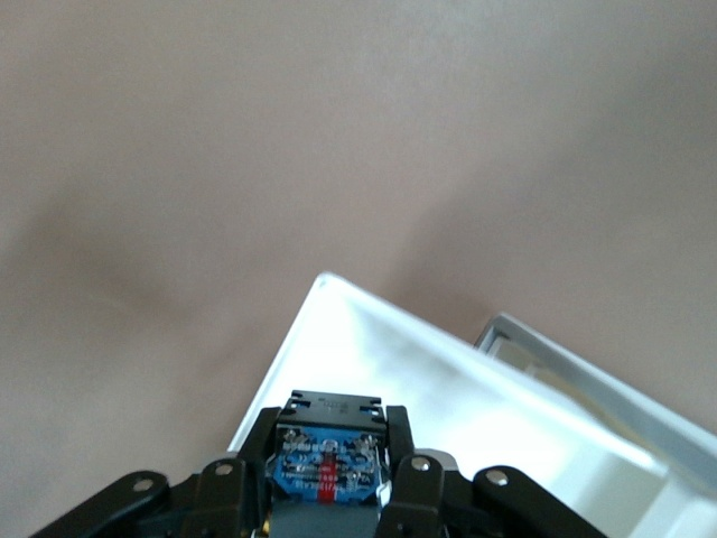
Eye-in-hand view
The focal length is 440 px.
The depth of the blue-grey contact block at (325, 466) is 13 cm.
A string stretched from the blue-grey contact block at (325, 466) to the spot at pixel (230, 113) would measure 30 cm.
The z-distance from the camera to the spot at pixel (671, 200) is 36 cm.
